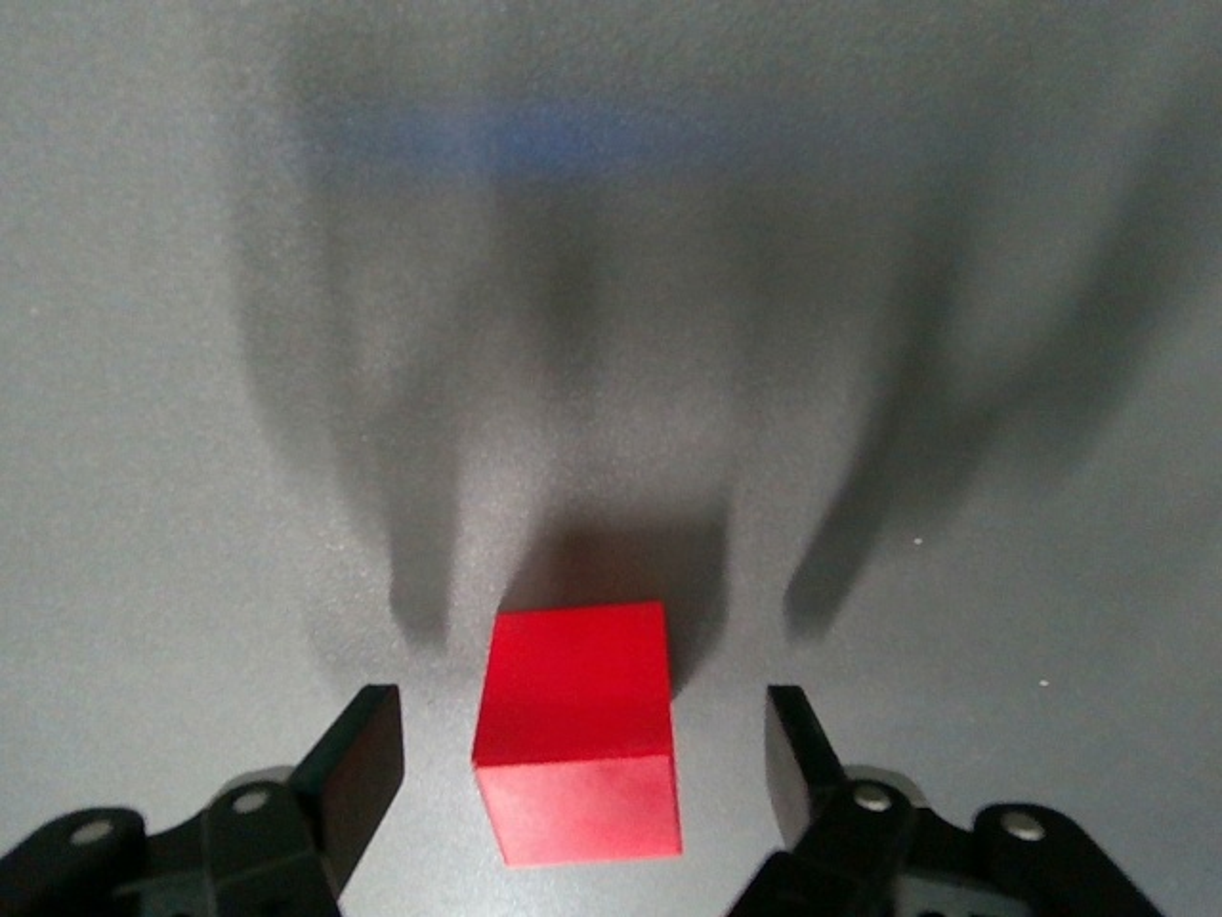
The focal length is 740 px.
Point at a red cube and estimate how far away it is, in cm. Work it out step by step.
Location: (575, 740)
Edges: (563, 610), (581, 860)
Span in the image = sqrt((581 - 563)^2 + (860 - 610)^2) = 251 px
True span ≈ 4.7 cm
Depth = focal length * true span / span in the image = 740 * 4.7 / 251 = 13.9 cm
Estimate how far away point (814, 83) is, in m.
0.10
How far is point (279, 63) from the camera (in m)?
0.10
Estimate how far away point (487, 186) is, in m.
0.11
